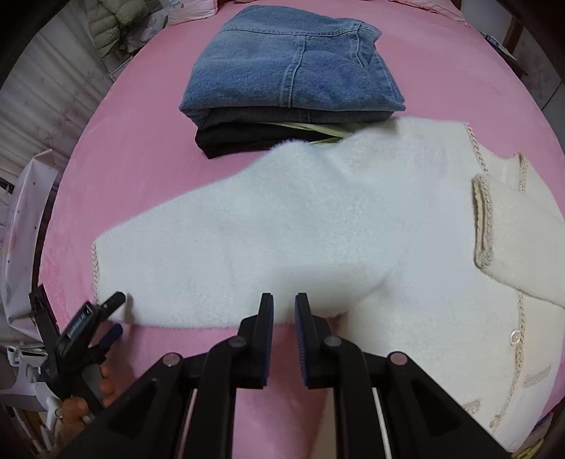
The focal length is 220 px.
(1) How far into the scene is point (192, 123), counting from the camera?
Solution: 31.2 cm
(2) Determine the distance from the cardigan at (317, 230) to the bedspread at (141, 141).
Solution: 38.5 cm
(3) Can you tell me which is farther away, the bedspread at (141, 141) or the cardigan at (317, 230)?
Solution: the bedspread
